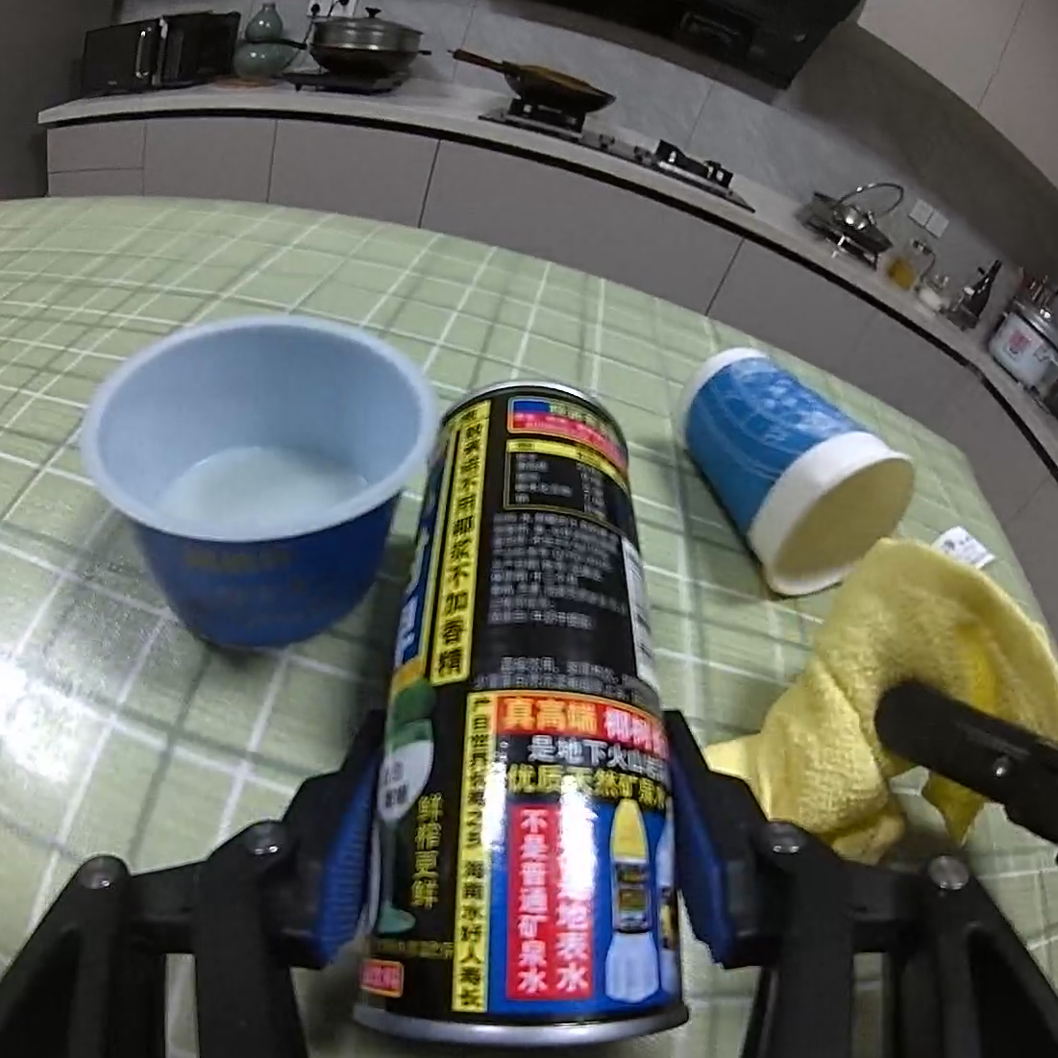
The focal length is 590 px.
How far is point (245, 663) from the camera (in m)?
0.134
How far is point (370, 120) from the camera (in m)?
1.082
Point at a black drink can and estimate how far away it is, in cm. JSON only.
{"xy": [528, 689], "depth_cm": 8.7}
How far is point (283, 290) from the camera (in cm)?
24.7
